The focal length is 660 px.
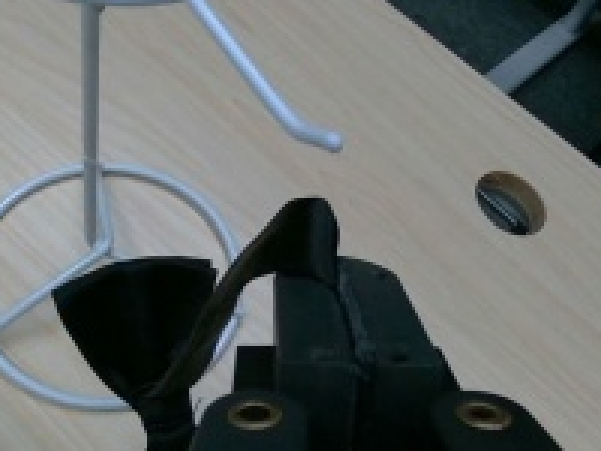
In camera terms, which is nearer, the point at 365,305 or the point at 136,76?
the point at 365,305

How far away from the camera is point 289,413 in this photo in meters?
0.071

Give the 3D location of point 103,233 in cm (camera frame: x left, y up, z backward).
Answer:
(10.1, -0.4, -33.0)

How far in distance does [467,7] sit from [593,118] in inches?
15.32

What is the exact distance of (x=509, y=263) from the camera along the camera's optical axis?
40.1cm

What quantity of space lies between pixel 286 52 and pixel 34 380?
272 mm

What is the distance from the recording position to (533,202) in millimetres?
443

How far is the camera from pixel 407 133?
43.8 cm

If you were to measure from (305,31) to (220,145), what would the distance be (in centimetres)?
12.5

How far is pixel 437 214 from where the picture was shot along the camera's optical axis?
407mm

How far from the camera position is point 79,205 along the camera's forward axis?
1.135ft

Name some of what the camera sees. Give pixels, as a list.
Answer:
- bow tie (133,317)

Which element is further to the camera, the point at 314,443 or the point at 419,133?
the point at 419,133

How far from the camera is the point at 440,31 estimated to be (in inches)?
59.02

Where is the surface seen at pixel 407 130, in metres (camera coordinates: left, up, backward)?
(-0.070, 0.062, -0.439)

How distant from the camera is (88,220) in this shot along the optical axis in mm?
290

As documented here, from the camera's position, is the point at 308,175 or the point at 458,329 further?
the point at 308,175
